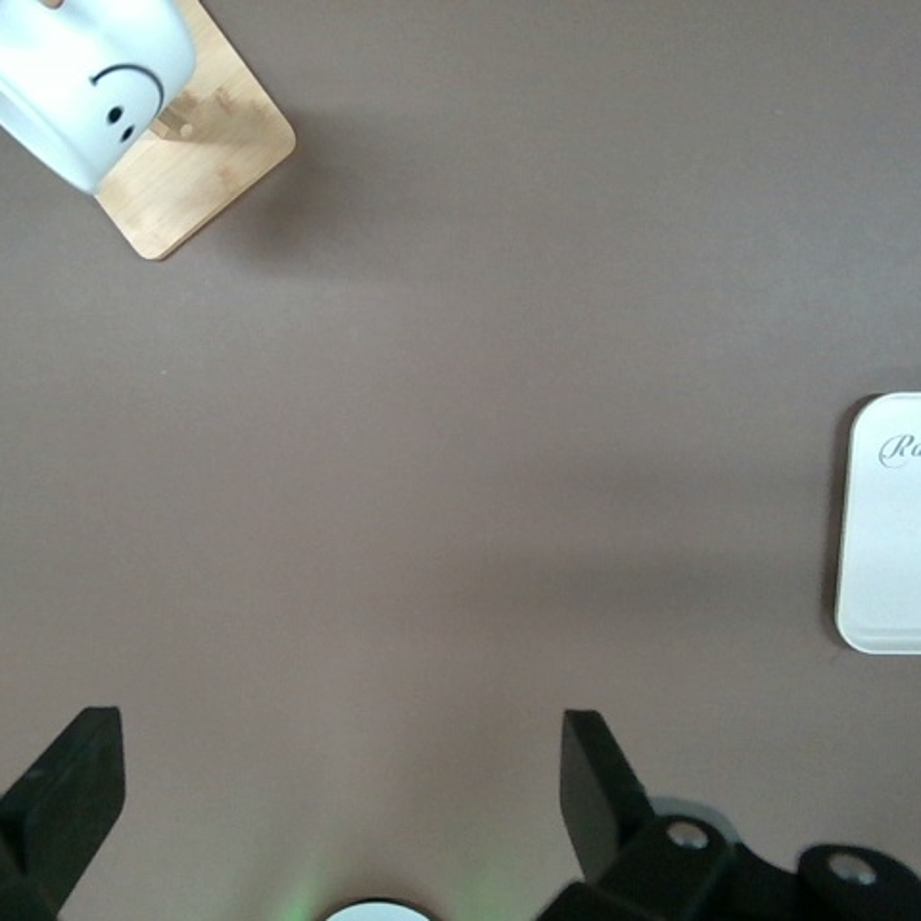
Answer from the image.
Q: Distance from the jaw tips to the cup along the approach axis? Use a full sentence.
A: Only counting the approach direction, the cup is forward of the fingertip plane by 180 millimeters.
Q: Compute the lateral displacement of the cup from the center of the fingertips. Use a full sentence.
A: Measured sideways from the fingers, the position of the cup is 129 millimeters left.
